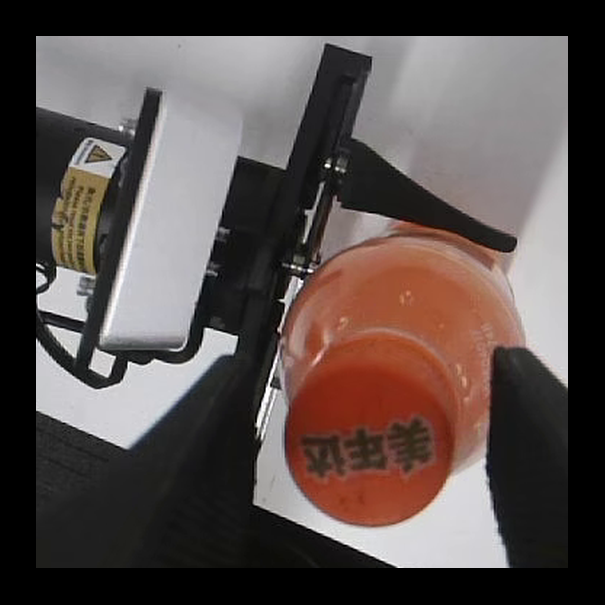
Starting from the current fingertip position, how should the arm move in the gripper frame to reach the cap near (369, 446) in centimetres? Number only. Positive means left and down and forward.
[+0.1, +0.4, -0.6]

